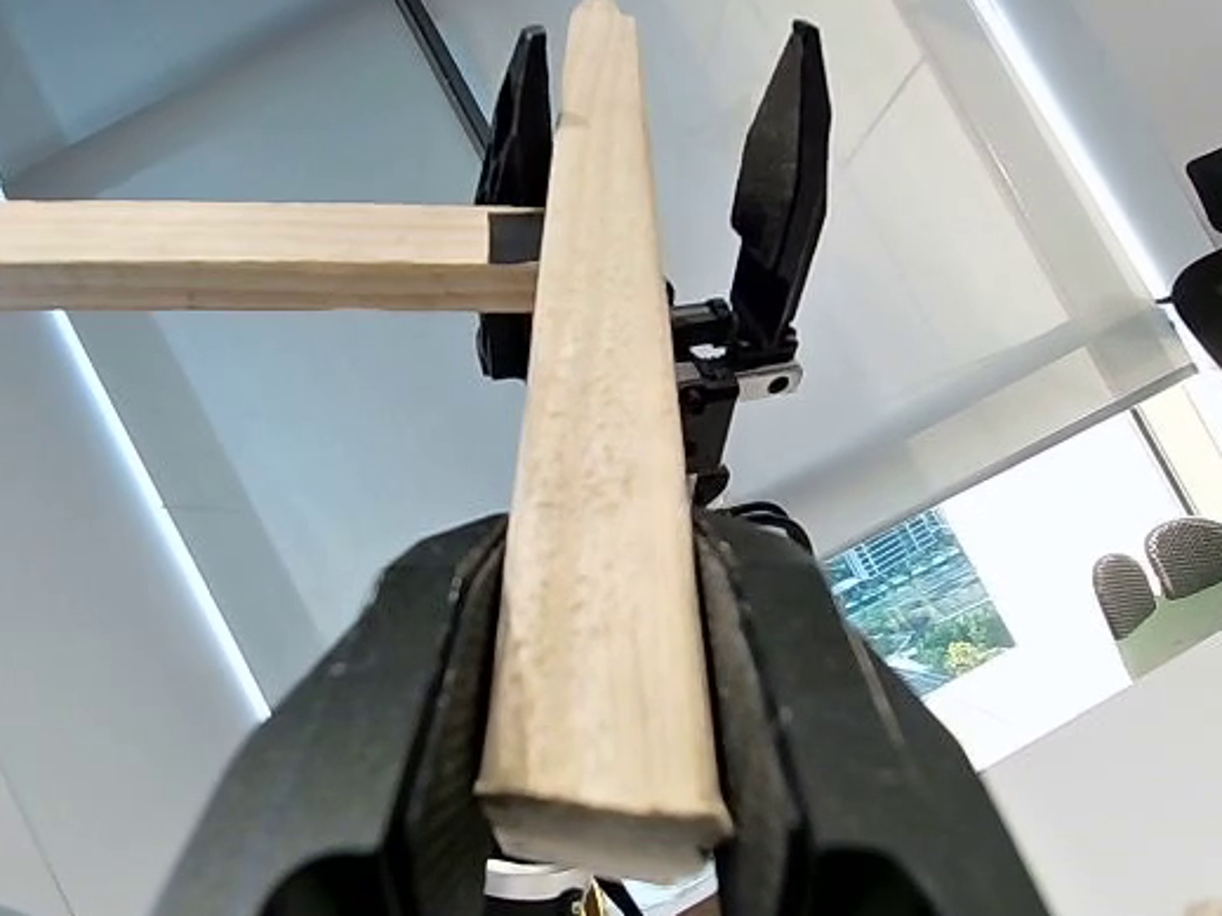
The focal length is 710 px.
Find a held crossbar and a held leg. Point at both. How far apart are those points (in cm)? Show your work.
Held crossbar: at (201, 260), depth ~ 14.3 cm
Held leg: at (594, 469), depth ~ 8.7 cm
Offset in the image plane ~ 8.9 cm
Depth offset = 14.3 - 8.7 = 5.6 cm
Total distance = sqrt(offset in the image plane**2 + depth offset**2) = sqrt(8.9**2 + 5.6**2) = 10.5 cm
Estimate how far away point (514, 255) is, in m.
0.147
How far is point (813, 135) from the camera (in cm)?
18.8
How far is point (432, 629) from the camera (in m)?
0.065
